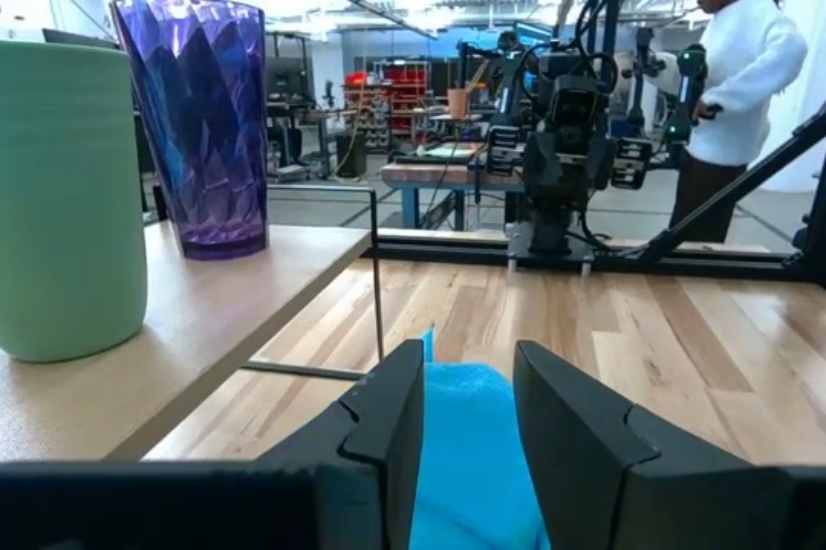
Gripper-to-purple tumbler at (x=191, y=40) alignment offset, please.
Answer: left 15.2 centimetres, up 8.9 centimetres
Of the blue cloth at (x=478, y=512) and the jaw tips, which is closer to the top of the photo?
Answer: the jaw tips
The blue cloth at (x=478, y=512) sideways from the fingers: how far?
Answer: right 1.7 centimetres
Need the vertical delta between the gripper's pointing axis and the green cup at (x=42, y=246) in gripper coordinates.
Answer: up 0.3 centimetres
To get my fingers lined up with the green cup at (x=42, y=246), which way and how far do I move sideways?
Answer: left 15.9 centimetres
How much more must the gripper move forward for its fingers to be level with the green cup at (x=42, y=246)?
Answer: 8.2 centimetres
